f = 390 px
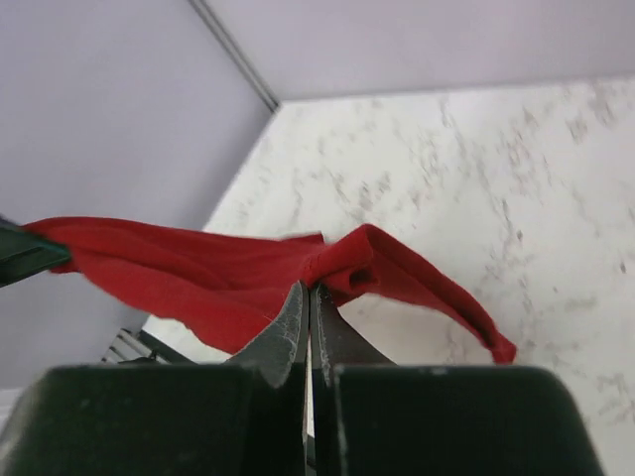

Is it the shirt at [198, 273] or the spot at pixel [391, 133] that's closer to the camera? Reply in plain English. Checking the shirt at [198, 273] against the spot at pixel [391, 133], the one with less depth is the shirt at [198, 273].
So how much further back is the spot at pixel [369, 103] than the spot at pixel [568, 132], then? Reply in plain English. How much farther the spot at pixel [369, 103] is than the spot at pixel [568, 132] from the camera: 28.9 cm.
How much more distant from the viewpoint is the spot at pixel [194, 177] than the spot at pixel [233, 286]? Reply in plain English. The distance from the camera to the spot at pixel [194, 177] exceeds that to the spot at pixel [233, 286] by 63.6 cm.
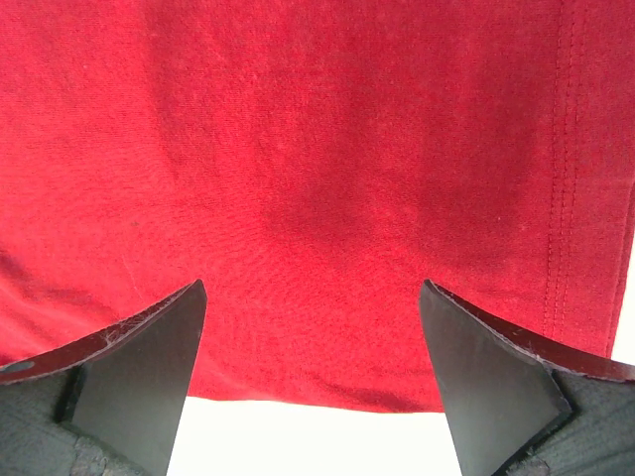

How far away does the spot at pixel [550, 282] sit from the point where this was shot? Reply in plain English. The spot at pixel [550, 282] appears at a camera distance of 15.9 cm.
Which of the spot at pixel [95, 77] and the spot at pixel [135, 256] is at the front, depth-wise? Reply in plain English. Out of the spot at pixel [95, 77] and the spot at pixel [135, 256], closest to the camera is the spot at pixel [95, 77].
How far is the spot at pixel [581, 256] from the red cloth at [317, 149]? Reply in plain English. The distance from the spot at pixel [581, 256] to the red cloth at [317, 149] is 11.3 cm.
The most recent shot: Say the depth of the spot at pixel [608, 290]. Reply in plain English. The spot at pixel [608, 290] sits 15.6 cm from the camera.
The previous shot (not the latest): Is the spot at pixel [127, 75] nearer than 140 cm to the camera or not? Yep
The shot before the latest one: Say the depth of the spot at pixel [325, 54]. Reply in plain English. The depth of the spot at pixel [325, 54] is 87.5 cm.
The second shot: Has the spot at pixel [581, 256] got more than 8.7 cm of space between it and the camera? Yep
